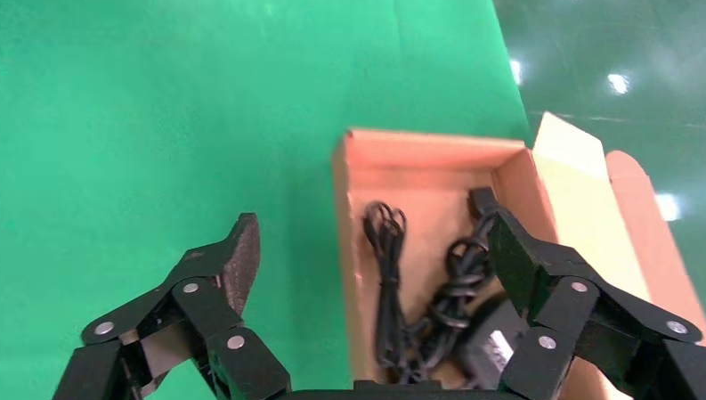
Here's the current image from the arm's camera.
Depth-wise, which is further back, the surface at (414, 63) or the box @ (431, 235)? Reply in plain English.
The surface at (414, 63).
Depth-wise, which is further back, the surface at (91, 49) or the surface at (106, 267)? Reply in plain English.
The surface at (91, 49).
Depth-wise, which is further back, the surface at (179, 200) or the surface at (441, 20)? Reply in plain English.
The surface at (441, 20).
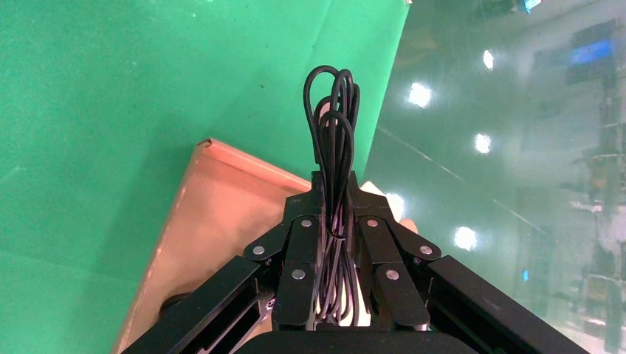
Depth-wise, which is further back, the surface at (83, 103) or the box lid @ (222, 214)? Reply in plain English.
The box lid @ (222, 214).
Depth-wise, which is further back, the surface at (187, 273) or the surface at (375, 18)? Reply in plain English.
The surface at (375, 18).
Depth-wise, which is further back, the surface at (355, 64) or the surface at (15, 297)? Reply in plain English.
The surface at (355, 64).
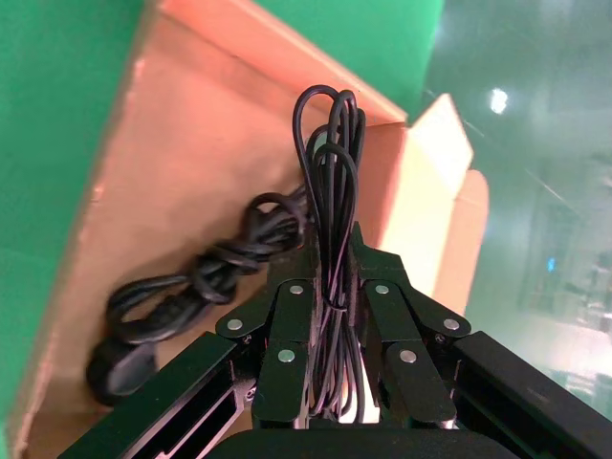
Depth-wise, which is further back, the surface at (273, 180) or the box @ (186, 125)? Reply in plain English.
The surface at (273, 180).
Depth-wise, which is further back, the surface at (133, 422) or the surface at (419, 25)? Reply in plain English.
The surface at (419, 25).
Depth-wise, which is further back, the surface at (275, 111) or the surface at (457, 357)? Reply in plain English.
The surface at (275, 111).
